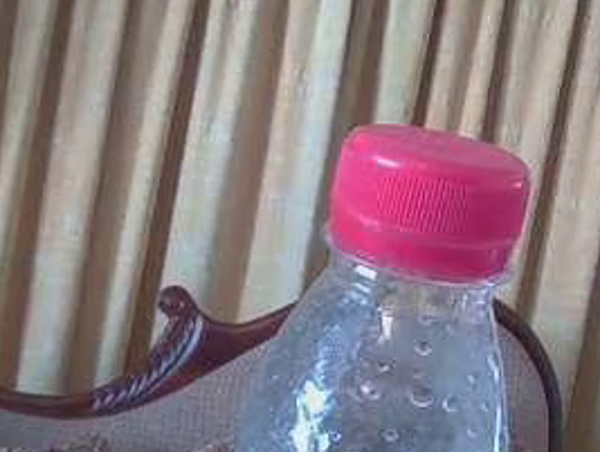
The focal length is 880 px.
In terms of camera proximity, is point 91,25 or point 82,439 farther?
point 91,25

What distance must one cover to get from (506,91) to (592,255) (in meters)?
0.49

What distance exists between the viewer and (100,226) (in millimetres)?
2285

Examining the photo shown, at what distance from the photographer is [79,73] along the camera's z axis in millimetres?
2303

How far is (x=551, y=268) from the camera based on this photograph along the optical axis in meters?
2.35

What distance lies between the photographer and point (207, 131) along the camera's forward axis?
2.29m

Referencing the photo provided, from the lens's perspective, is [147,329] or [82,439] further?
[147,329]

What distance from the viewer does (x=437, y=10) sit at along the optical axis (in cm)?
237.3

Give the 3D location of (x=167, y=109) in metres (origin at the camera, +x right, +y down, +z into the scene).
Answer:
(-0.340, -0.297, 2.294)

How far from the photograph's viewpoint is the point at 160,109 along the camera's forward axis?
229.1cm

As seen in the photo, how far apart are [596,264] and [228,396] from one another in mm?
1152

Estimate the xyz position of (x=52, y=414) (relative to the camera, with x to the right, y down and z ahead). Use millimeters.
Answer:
(-488, 373, 1703)

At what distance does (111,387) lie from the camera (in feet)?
5.71

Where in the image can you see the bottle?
(389, 396)

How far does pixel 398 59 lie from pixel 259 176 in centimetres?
47.6

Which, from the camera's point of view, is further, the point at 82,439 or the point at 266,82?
the point at 266,82

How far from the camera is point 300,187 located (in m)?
2.25

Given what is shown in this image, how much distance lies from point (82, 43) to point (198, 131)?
1.237 ft
